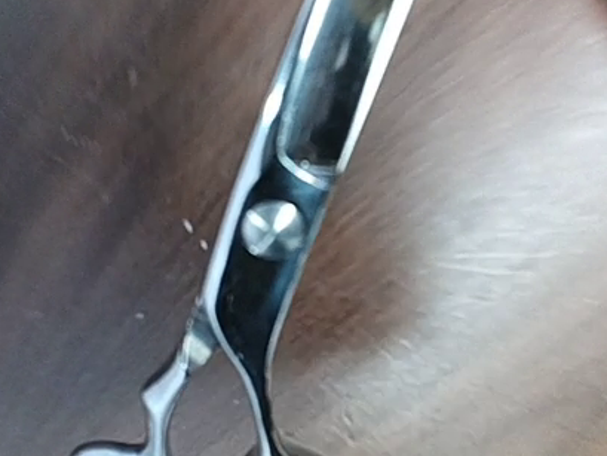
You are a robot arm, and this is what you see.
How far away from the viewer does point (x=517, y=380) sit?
About 12.7 cm
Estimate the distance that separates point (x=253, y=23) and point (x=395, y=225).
About 5.8 cm
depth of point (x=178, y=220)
About 12.2 cm
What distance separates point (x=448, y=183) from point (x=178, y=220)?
About 6.6 cm
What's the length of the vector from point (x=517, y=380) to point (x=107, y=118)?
About 13.0 cm
